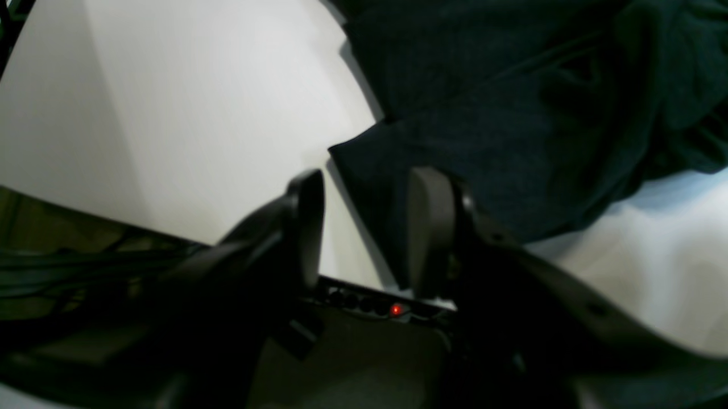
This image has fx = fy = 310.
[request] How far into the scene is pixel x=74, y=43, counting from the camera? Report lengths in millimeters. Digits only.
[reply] 214
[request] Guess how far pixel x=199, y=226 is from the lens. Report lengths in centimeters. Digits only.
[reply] 19.0
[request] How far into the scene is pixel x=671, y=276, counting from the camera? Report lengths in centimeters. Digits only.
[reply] 16.3
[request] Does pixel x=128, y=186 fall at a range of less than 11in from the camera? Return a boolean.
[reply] true
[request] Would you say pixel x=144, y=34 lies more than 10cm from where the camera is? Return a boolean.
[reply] true
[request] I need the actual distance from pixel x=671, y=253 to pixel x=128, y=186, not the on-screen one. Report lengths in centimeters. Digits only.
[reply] 32.2
